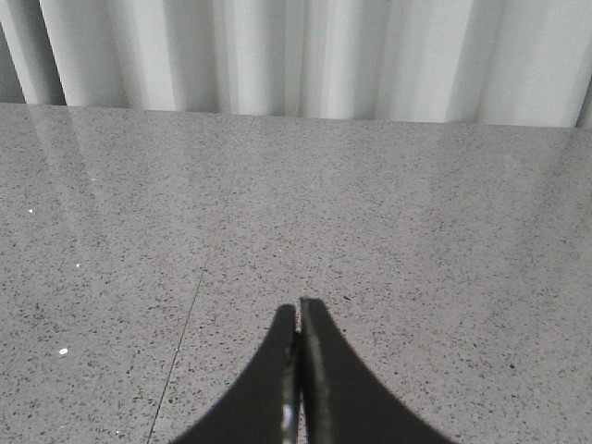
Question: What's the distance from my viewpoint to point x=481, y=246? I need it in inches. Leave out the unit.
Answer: 17.1

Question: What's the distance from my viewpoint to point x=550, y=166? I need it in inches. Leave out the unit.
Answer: 22.5

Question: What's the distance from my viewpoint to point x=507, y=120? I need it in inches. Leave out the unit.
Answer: 26.9

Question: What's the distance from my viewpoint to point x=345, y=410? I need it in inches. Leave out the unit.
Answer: 2.7

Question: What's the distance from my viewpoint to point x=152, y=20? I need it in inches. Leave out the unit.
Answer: 23.7

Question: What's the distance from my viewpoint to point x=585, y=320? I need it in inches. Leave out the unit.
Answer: 14.3

